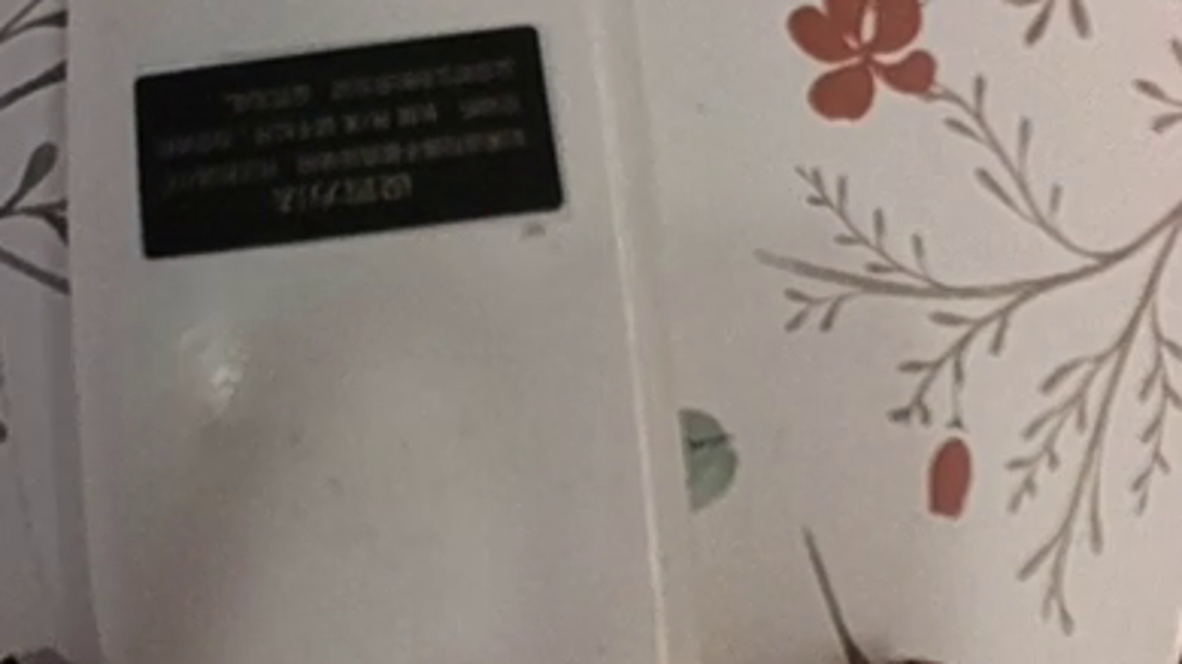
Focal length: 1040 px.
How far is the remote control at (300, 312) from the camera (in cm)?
9.2
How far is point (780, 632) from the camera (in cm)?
9.7
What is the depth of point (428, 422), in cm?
8.5
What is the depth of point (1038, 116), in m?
0.108
